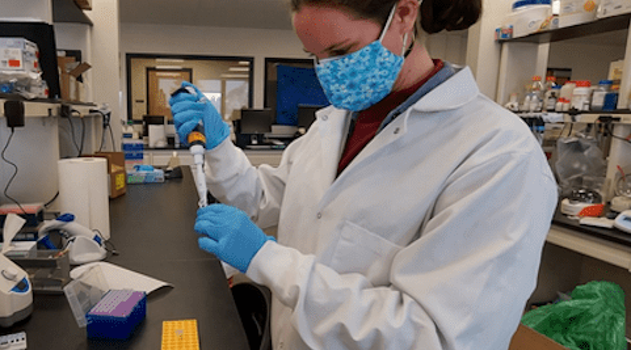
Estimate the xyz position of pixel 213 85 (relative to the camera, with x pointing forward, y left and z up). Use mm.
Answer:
(5941, 1514, 1293)

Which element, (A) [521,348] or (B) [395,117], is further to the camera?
(A) [521,348]

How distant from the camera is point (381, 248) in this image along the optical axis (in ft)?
2.66

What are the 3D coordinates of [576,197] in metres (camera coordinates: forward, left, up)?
(2.39, -1.26, -0.11)

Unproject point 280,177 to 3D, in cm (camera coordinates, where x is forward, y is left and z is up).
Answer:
(124, 11, -1)

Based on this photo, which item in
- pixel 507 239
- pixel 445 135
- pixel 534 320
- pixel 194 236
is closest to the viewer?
pixel 507 239

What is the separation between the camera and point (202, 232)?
808 millimetres

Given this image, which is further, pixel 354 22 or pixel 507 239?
pixel 354 22

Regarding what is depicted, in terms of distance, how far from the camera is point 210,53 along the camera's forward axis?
18.5ft

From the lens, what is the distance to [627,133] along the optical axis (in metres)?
2.48

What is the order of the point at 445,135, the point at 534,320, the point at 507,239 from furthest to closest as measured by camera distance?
the point at 534,320 > the point at 445,135 > the point at 507,239

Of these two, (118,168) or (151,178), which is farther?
(151,178)

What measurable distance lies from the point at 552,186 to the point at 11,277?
40.8 inches

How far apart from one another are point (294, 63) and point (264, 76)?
477 mm

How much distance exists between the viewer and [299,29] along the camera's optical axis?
89 cm

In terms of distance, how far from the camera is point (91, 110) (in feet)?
7.21

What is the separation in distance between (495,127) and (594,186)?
2.18 meters

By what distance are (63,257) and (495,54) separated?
3.20 metres

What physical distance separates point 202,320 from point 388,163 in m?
0.51

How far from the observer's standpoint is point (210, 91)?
5914 millimetres

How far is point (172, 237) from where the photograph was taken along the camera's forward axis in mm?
1454

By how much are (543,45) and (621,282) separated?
1.70m

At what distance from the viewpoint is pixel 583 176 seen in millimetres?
2670
